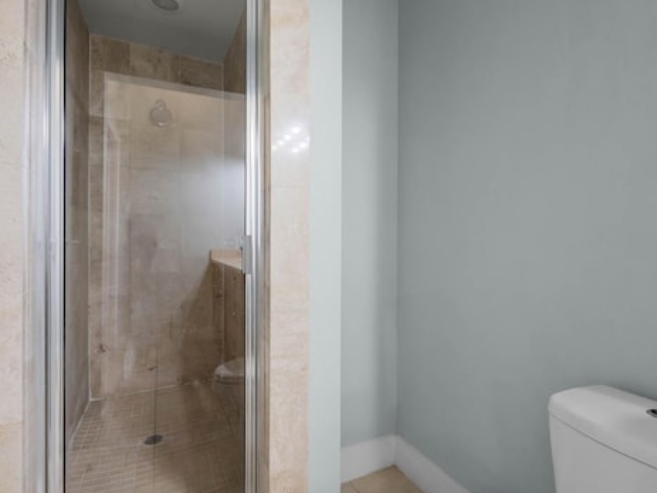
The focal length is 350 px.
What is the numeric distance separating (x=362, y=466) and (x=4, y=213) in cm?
167

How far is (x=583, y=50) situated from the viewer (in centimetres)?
98

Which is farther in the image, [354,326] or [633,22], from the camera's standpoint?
[354,326]

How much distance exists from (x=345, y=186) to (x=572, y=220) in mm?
906

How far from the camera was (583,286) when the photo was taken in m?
0.99

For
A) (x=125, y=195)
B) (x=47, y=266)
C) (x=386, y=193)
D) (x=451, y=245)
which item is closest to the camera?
(x=47, y=266)

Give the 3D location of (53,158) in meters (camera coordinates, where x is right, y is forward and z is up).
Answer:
(-0.74, 0.97, 0.24)

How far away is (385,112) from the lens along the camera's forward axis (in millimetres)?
1708

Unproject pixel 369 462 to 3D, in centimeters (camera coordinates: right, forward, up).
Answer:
(20, 169, -103)

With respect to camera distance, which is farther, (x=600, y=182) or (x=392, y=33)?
(x=392, y=33)

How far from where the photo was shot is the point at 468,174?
1.36 metres

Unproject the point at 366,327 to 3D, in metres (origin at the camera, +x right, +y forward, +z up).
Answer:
(0.19, 1.68, -0.39)

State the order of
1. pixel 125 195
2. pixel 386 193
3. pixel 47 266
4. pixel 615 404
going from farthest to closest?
pixel 386 193 > pixel 125 195 > pixel 47 266 > pixel 615 404

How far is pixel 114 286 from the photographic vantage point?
1136 millimetres

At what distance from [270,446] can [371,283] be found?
2.73 ft

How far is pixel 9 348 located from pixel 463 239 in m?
1.42

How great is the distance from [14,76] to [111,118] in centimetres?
27

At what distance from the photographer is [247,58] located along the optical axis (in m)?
1.18

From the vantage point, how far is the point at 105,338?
114cm

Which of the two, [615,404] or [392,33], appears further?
[392,33]

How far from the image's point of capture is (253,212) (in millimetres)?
1184

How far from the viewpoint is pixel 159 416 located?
46.9 inches

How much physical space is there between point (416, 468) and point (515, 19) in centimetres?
185
